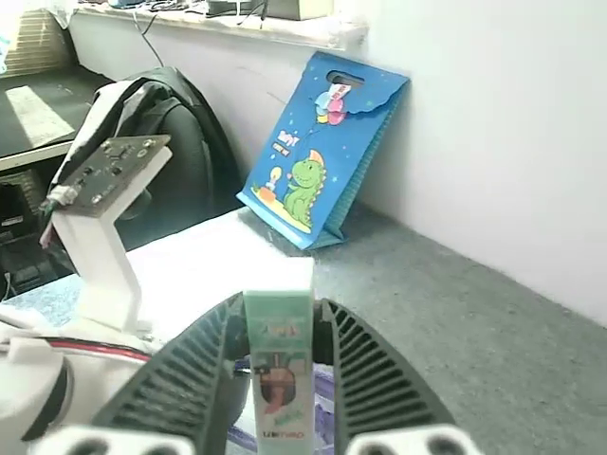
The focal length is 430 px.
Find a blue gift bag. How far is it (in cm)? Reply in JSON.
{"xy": [317, 152], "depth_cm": 60.9}
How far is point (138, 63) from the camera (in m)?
1.302
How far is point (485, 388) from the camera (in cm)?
40.4
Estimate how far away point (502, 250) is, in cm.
52.9
